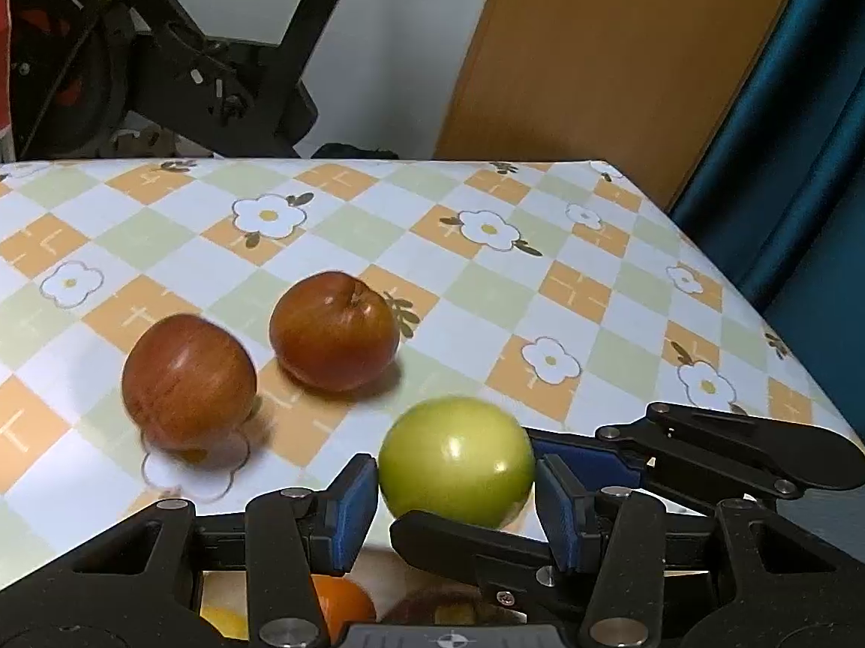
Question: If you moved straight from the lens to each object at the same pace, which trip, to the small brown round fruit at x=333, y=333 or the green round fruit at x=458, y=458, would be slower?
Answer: the small brown round fruit

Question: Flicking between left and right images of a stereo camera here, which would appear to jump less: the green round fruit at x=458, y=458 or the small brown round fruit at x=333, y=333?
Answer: the small brown round fruit

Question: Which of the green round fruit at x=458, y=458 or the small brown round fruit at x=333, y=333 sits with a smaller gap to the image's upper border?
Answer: the small brown round fruit

